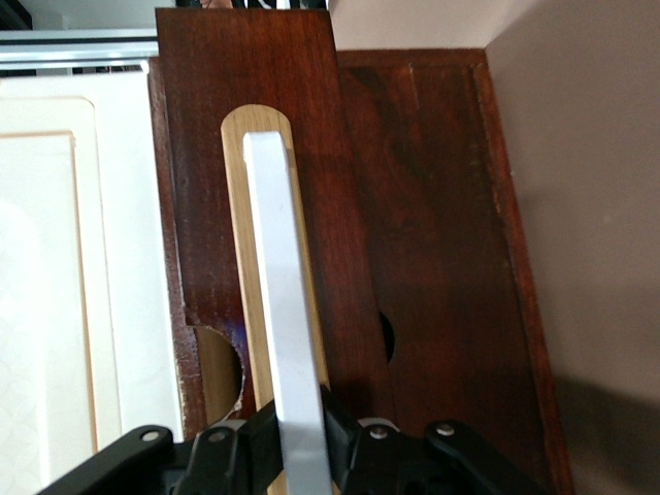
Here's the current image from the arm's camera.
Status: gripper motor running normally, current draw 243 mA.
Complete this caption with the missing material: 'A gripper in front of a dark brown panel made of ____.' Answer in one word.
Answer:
Wood
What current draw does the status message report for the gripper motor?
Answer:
The gripper motor's reported current draw is 243 mA.
What's the range from the camera to the white handle at pixel x=285, y=310?
Answer:
13.4 centimeters
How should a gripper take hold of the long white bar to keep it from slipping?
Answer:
Close the jaws firmly and evenly on both sides of the bar.
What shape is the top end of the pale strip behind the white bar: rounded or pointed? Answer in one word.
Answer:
Rounded
